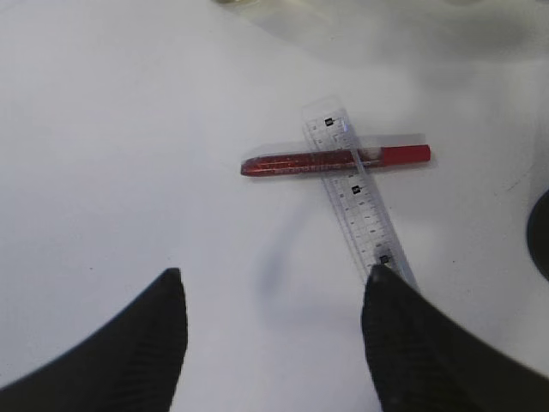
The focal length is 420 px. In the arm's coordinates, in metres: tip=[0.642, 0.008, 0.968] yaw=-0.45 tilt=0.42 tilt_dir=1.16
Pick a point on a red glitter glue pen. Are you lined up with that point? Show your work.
Red glitter glue pen: pixel (334, 159)
Where the gripper would land: (271, 223)
Gap right in the image: about 0.044 m
Gap up in the image: about 0.045 m
Image right, in the arm's axes = (cos(yaw), sin(yaw)) = (cos(-0.45), sin(-0.45)) = (0.900, -0.435)
Image up, in the arm's axes = (-sin(yaw), cos(yaw)) = (0.435, 0.900)
Move = gap right * image right + gap up * image up = 0.044 * (0.900, -0.435) + 0.045 * (0.435, 0.900) = (0.059, 0.021) m
New position = tip + move = (0.642, 0.008) + (0.059, 0.021) = (0.701, 0.029) m
Distance to move = sqrt(0.059^2 + 0.021^2) = 0.063 m
Lined up (within 0.02 m)? 0.063 >= 0.02, so no
